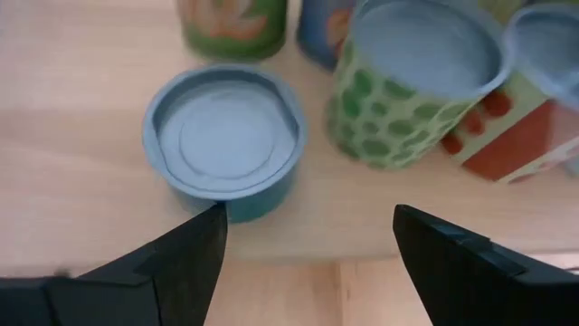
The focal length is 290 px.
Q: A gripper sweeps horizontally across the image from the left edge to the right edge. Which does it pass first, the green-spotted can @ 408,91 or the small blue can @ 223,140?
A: The small blue can.
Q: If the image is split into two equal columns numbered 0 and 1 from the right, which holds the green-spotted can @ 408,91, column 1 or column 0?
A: Column 0.
